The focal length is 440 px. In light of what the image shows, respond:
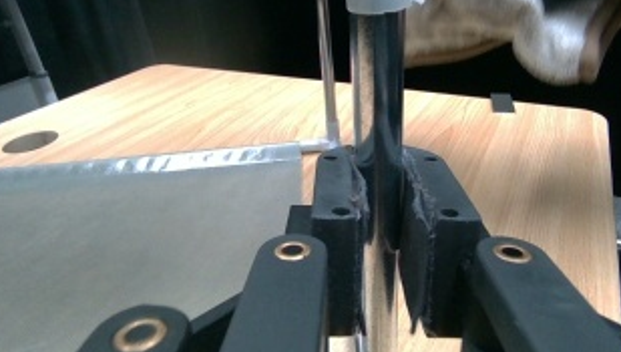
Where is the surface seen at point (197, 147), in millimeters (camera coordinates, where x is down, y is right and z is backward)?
(-26, -104, -411)

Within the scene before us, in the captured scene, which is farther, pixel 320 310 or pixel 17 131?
pixel 17 131

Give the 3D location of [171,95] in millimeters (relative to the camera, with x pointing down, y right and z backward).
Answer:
(-99, -170, -544)

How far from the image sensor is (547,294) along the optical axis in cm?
6.0

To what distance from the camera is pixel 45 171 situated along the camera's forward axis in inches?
15.62

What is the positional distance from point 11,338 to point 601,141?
434 mm

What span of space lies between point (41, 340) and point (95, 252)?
68 mm

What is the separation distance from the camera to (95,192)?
358mm

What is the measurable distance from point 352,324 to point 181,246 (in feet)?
0.741

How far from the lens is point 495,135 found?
1.248ft

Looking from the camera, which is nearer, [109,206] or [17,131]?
[109,206]

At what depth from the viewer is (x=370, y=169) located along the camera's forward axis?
91 millimetres

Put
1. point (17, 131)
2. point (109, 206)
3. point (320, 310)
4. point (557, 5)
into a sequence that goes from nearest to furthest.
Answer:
point (320, 310), point (557, 5), point (109, 206), point (17, 131)

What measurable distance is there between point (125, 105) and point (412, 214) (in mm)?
508

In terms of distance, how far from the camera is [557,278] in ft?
0.208

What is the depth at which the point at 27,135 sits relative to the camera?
1.544 ft

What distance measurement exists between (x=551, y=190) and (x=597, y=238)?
0.055 metres

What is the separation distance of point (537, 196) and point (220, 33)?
1295 millimetres

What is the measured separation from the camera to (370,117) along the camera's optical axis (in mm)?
86

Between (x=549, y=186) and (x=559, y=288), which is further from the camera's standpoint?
(x=549, y=186)

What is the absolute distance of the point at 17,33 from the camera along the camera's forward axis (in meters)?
1.503

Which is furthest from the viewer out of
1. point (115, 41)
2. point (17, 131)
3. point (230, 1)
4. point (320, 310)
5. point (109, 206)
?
point (115, 41)

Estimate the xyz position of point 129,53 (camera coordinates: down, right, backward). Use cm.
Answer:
(-60.9, -89.3, -218.4)
